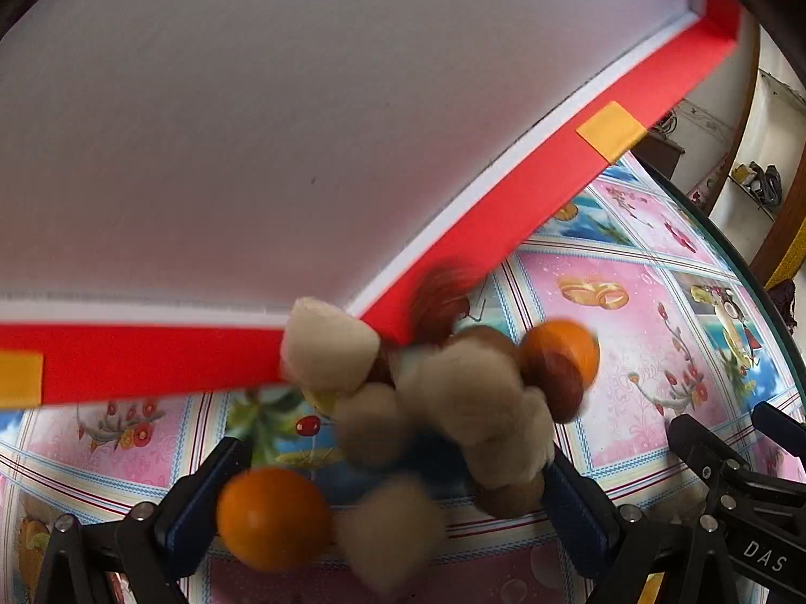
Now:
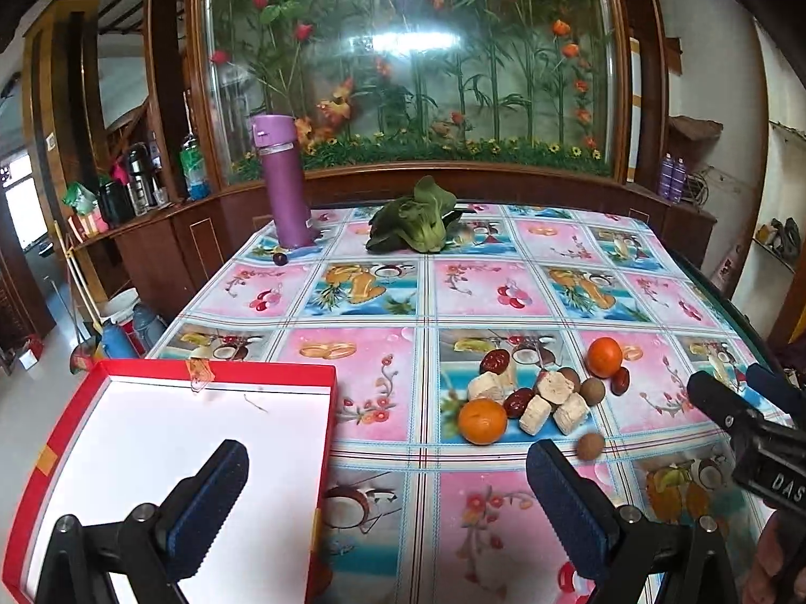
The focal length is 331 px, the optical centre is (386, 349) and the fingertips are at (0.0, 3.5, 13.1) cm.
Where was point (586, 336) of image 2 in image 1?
[534, 266]
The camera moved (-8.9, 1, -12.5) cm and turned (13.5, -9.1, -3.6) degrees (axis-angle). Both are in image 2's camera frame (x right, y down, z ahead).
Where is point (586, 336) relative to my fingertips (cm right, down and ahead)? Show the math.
In image 1: (534, 266)
Lens distortion: too large to triangulate
Depth by eye: about 29.0 cm
Right of the camera: about 20.3 cm
Down from the camera: about -1.3 cm
Offset = (right, down, depth) - fingertips = (20.3, -1.3, 29.0) - (0.0, 3.5, 13.1) = (20.3, -4.8, 15.9) cm
Would closing now pinch that exact spot? no
